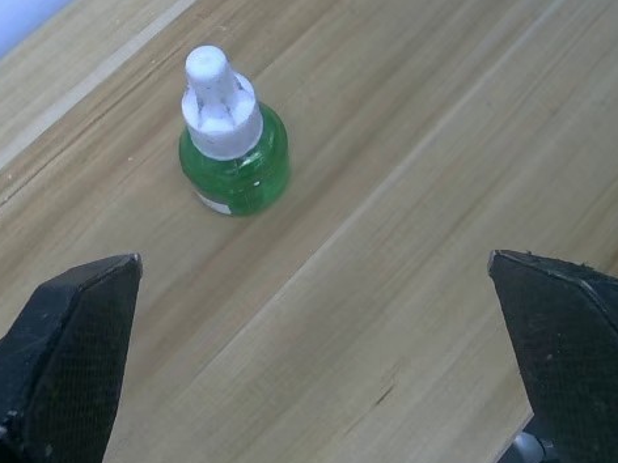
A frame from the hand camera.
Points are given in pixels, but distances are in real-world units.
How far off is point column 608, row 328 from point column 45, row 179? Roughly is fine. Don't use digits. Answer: two hundred forty-three millimetres
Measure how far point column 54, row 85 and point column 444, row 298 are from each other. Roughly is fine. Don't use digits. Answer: two hundred nineteen millimetres
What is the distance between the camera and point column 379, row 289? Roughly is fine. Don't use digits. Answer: two hundred fourteen millimetres
